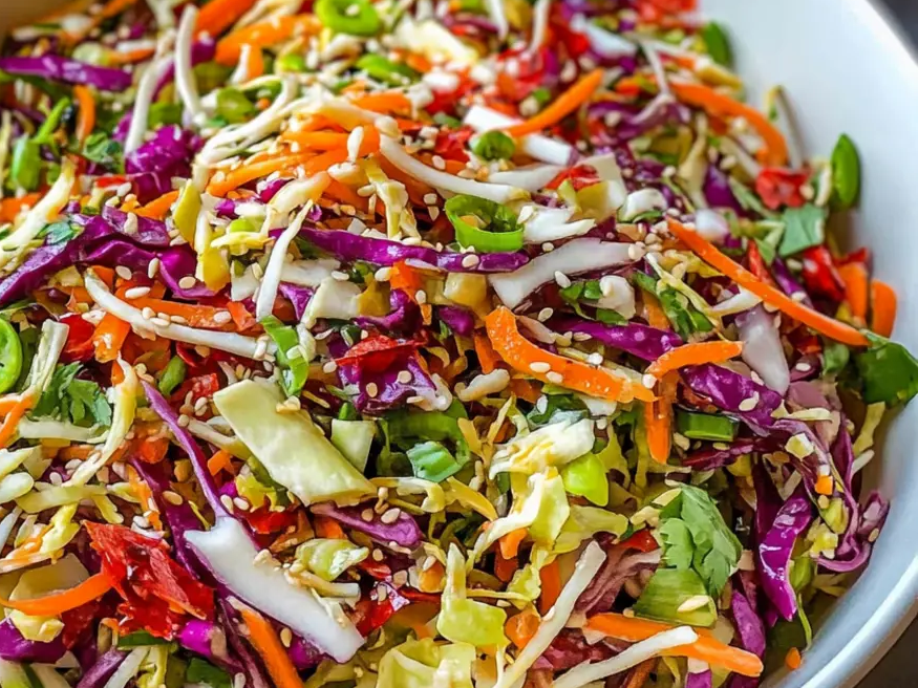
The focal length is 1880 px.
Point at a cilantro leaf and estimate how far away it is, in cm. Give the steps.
Pixel: (699, 538)
Edge pixels: (678, 492), (723, 587)
Apparent size = √((723 - 678)² + (587 - 492)²) = 105 px
Real size ≈ 2.3 cm
Distance from the camera = focal length × real size / apparent size = 1880 × 2.3 / 105 = 41.2 cm
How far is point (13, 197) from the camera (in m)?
0.471
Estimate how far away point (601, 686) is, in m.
0.408
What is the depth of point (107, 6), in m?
0.520
